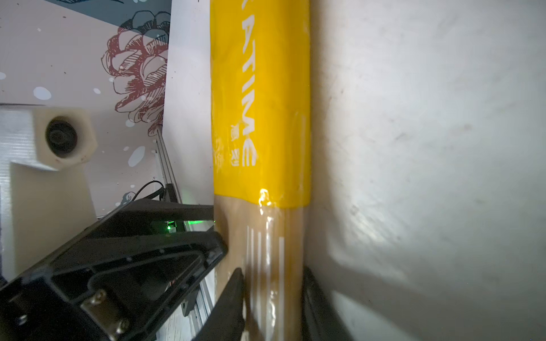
Q: Report the depth value at the point at (392, 49). A rough figure will do.
A: Roughly 6 cm.
Q: How distant is the point at (392, 49) from the point at (75, 79)? A rough figure will do.
A: Roughly 56 cm.
Q: Which is nearer in depth, the point at (328, 70) or the point at (75, 79)?
A: The point at (328, 70).
Q: is the point at (357, 80) more distant from the lens than the point at (189, 321)
A: No.
